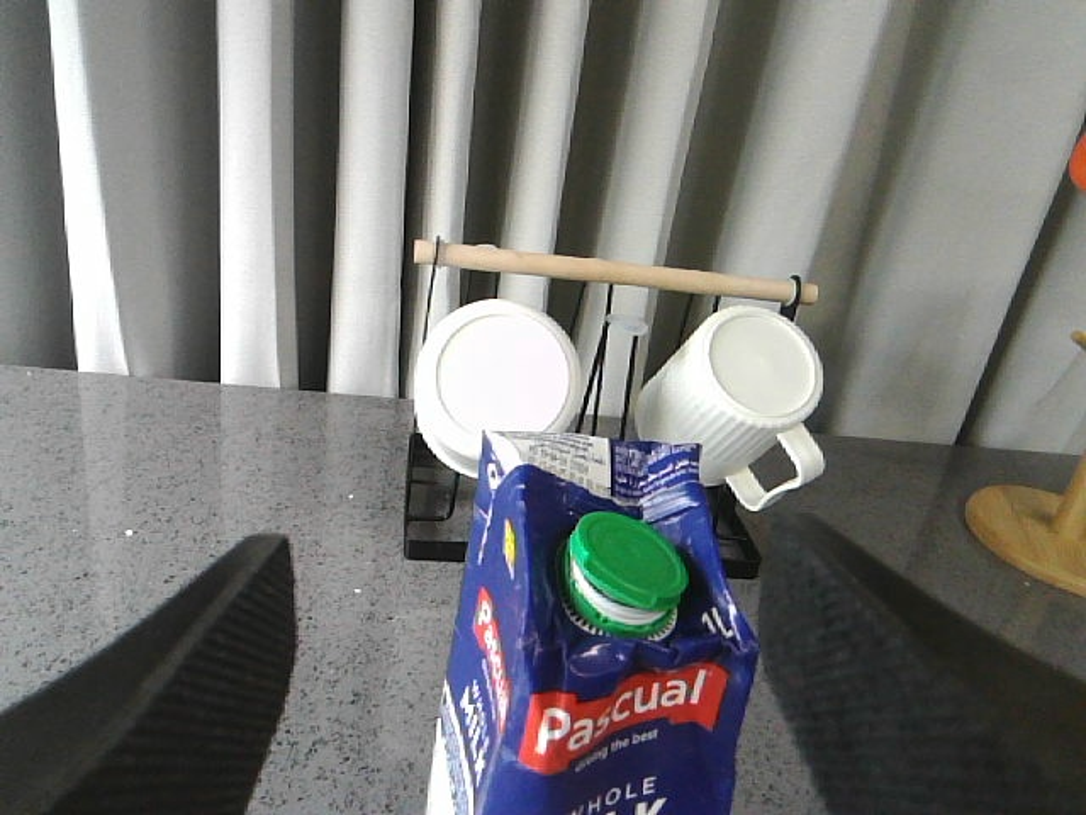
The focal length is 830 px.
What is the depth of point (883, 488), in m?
0.665
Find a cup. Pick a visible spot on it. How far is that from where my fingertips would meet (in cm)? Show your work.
Where the fingertips would meet: at (539, 611), depth: about 11.6 cm
Cup: at (737, 391), depth: about 44.9 cm
Forward = object depth - fingertip depth = 44.9 - 11.6 = 33.3 cm
Right of the fingertips: about 10.5 cm
Down from the fingertips: about -2.3 cm
Total distance = sqrt(forward^2 + right^2 + down^2) = sqrt(33.3^2 + 10.5^2 + (-2.3)^2) = 35.0 cm
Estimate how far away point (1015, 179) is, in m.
0.644
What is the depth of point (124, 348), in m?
0.652
